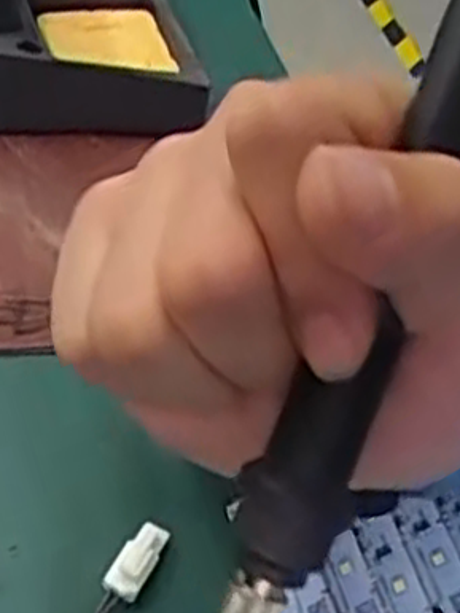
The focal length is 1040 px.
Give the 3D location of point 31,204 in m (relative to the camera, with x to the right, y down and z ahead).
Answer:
(-0.078, -0.040, 0.405)

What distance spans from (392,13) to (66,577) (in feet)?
6.485

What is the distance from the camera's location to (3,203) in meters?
0.401

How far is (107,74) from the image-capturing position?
430mm

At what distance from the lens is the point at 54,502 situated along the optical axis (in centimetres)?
31.2

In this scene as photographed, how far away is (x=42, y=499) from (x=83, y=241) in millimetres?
126

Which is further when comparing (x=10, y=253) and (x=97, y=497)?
(x=10, y=253)

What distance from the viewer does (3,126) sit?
1.399 ft

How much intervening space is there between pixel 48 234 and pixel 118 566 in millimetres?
148

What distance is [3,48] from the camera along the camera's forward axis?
1.338 ft

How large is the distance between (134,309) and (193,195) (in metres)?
0.026

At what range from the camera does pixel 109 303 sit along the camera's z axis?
189 millimetres

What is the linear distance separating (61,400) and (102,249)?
143 mm

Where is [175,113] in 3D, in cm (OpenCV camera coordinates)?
(-2.3, -8.1, 44.9)

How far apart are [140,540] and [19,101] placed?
199 mm

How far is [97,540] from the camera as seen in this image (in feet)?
0.995

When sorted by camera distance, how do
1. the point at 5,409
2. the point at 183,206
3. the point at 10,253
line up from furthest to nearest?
the point at 10,253
the point at 5,409
the point at 183,206

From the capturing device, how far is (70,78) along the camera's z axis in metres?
0.424

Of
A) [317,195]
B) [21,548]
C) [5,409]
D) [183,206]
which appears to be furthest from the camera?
[5,409]

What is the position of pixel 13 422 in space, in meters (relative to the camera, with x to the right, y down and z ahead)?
(-0.070, 0.038, 0.332)

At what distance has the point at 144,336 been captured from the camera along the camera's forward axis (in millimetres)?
183

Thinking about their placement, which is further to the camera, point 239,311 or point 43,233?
point 43,233
